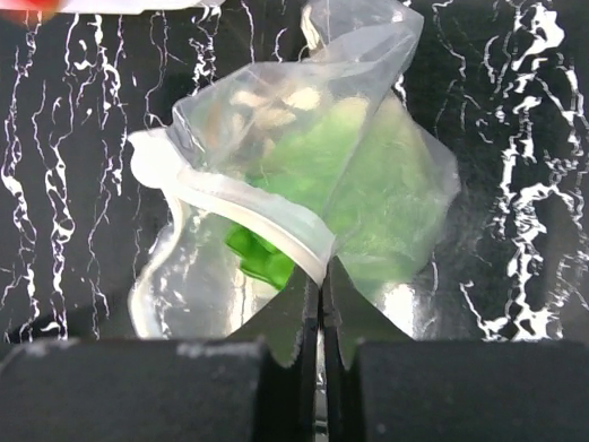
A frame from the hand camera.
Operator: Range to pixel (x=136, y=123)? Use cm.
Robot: 45.4 centimeters
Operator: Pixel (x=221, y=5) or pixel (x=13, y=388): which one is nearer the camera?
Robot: Pixel (x=13, y=388)
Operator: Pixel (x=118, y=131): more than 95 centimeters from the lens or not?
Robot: No
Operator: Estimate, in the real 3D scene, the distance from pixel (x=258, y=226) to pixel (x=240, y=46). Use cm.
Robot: 32.7 centimeters
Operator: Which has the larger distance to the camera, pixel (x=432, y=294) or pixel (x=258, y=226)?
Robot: Pixel (x=432, y=294)
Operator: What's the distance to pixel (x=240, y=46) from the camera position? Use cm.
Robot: 42.1 centimeters
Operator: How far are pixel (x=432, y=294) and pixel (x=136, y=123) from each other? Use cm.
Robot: 33.5 centimeters
